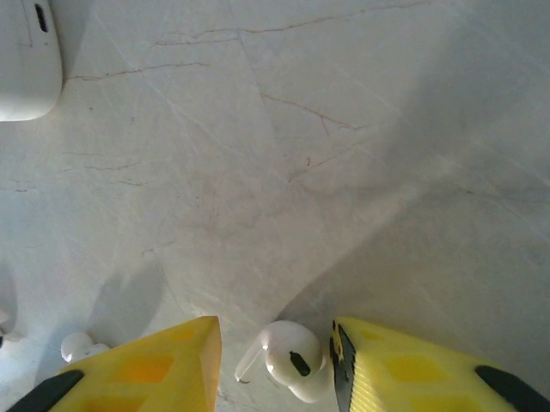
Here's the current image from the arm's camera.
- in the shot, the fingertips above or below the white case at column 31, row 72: below
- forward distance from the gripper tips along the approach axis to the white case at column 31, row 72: 50 millimeters
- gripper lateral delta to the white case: 80 millimeters to the left
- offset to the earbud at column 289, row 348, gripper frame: 3 millimeters to the right / 1 millimeter down / 3 millimeters back
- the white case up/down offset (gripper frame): 64 millimeters up
